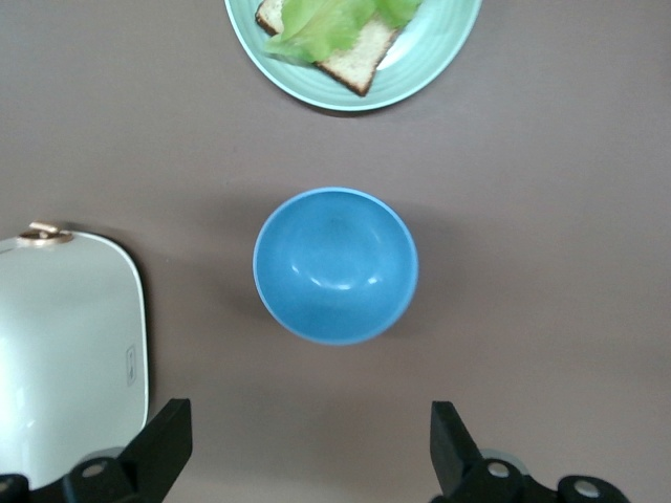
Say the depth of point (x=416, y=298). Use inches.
15.5in
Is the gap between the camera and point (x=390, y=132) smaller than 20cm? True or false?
False
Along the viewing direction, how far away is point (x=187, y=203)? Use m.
0.380m
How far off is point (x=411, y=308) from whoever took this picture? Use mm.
397mm
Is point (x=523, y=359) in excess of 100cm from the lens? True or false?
False
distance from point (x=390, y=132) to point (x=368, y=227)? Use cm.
8.6cm
